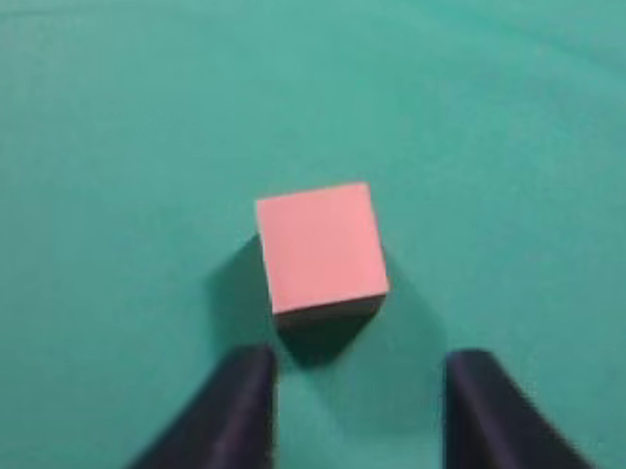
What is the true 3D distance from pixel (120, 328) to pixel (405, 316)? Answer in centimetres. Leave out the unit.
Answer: 8.1
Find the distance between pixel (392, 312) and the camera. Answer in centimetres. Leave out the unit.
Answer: 27.0
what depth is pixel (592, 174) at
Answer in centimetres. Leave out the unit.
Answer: 28.1
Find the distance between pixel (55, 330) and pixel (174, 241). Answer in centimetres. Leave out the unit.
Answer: 4.0
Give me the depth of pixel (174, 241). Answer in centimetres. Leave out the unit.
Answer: 27.6
